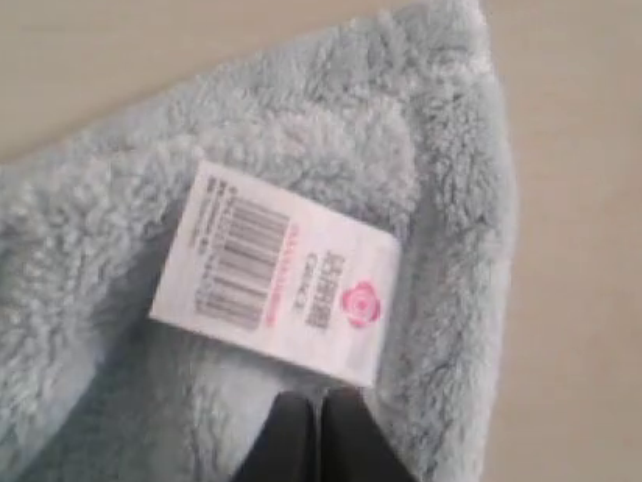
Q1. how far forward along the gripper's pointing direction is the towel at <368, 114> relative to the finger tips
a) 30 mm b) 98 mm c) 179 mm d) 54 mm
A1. d) 54 mm

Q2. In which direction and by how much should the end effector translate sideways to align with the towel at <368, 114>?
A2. right: 12 mm

